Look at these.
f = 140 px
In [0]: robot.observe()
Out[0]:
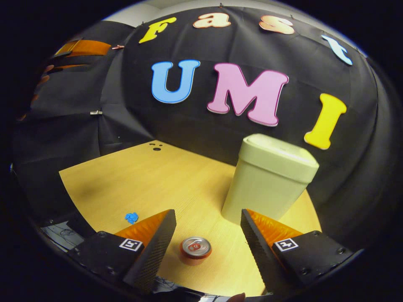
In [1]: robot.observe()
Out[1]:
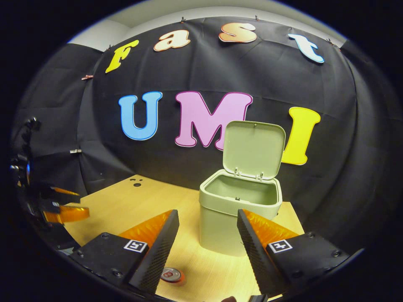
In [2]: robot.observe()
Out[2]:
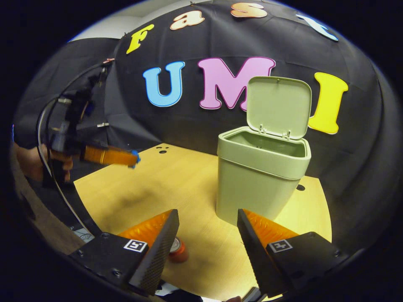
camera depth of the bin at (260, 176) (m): 0.217
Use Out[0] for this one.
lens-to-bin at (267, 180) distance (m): 0.271
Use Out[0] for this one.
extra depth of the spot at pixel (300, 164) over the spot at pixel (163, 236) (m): 0.125
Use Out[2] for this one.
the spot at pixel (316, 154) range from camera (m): 0.453
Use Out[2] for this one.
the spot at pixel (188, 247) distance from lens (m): 0.259
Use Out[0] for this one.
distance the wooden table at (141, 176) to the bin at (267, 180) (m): 0.470
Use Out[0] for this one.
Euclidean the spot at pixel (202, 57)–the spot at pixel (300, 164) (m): 0.697
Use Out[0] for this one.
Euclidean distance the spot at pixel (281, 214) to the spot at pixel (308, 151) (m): 0.454
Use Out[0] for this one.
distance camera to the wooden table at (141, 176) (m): 0.514
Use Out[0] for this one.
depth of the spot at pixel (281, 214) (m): 0.260
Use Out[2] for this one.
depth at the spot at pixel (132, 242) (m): 0.062
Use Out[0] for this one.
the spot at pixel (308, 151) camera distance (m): 0.516
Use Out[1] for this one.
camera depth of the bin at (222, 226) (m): 0.270
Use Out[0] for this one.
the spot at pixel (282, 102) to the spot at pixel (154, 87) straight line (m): 0.695
